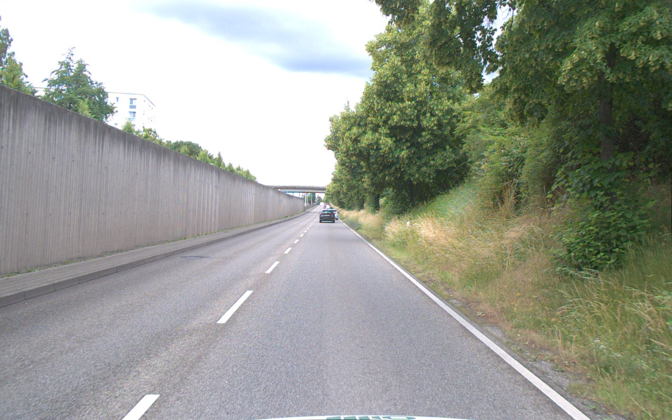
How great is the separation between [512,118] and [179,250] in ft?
39.1

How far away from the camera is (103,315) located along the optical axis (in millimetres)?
8048

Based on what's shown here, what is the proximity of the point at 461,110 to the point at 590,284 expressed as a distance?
18736mm

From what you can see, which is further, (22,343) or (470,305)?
(470,305)

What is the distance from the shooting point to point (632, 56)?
662 centimetres

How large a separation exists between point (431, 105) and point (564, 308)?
19.5m

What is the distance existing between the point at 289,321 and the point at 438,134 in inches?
782

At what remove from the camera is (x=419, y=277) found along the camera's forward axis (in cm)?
1306

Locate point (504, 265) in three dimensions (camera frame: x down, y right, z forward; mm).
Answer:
(1146, 3313, 11489)

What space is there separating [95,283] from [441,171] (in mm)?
18577

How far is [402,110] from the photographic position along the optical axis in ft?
87.4

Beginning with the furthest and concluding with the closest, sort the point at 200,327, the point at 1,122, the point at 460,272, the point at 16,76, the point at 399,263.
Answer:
the point at 16,76, the point at 399,263, the point at 460,272, the point at 1,122, the point at 200,327

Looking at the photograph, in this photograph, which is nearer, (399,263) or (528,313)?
(528,313)

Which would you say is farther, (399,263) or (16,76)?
(16,76)

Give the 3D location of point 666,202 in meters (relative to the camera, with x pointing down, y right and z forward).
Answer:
(-0.06, 5.17, 8.98)

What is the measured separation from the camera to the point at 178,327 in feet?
23.9

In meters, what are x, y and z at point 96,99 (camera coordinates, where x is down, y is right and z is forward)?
(-11.78, -28.38, 65.56)

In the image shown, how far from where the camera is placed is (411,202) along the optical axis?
93.7 feet

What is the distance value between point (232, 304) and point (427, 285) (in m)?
4.34

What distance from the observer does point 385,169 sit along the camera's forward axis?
27.4 meters

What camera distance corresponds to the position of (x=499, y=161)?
1694cm

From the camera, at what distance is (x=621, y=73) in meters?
7.10

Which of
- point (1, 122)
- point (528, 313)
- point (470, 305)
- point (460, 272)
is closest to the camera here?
point (528, 313)
